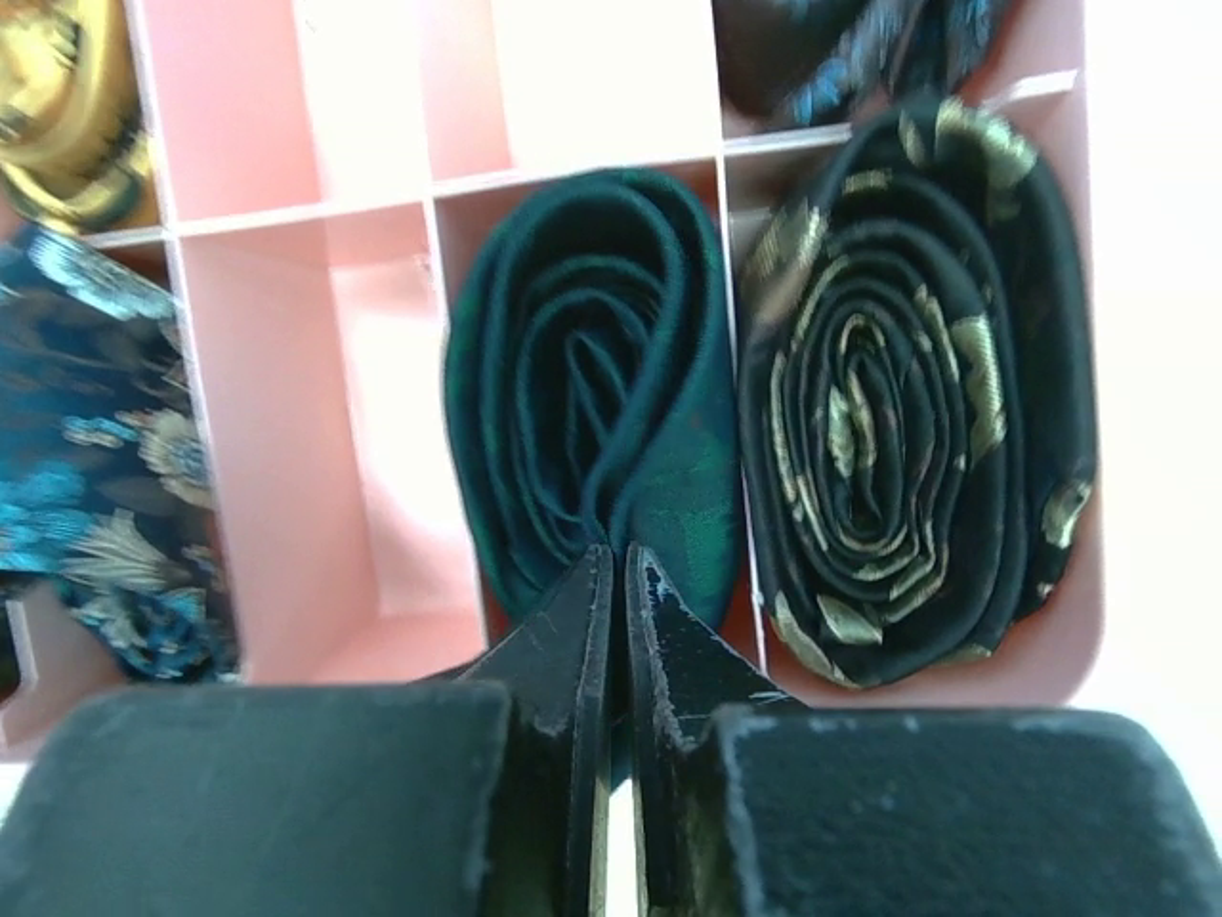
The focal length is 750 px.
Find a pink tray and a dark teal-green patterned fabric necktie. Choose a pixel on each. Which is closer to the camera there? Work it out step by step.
Pink tray: at (346, 144), depth ≈ 21.3 cm
Dark teal-green patterned fabric necktie: at (592, 421), depth ≈ 15.7 cm
Depths: 15.7 < 21.3
Answer: dark teal-green patterned fabric necktie
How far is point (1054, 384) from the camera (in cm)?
12.9
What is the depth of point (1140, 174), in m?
0.19
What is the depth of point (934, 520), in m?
0.16
